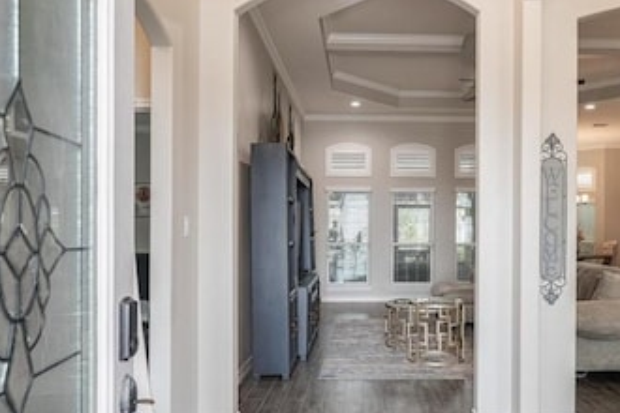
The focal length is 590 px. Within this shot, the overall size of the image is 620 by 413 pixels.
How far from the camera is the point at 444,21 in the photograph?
233 inches

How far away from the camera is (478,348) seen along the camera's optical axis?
3.81 meters

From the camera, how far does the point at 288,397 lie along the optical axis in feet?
14.8

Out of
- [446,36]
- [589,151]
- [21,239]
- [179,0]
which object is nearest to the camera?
[21,239]

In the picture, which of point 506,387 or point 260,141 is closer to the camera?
point 506,387

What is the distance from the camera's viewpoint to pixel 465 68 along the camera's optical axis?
7407 mm

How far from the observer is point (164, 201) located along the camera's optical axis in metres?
3.42

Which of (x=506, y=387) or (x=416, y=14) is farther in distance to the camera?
(x=416, y=14)

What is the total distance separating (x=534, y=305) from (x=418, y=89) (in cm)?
582

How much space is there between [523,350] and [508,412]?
490 mm

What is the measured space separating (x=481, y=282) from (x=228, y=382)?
5.94ft

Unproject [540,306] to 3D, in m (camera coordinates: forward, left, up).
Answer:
(3.70, -1.52, -0.66)

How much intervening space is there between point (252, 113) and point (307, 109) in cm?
426

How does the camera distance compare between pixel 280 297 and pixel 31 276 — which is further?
pixel 280 297

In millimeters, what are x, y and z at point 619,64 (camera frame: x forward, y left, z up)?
(7483, -4048, 1847)

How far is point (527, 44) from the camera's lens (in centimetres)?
370

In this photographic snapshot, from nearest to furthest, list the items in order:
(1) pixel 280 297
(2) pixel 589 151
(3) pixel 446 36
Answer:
(1) pixel 280 297
(3) pixel 446 36
(2) pixel 589 151

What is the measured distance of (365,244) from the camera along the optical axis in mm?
9986

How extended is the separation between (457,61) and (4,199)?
6.81 meters

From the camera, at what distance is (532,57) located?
3677mm

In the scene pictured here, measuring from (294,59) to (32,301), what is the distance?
6.28 m

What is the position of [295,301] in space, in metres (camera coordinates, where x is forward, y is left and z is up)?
(5.67, 0.12, -0.92)

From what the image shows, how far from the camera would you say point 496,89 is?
12.9 ft
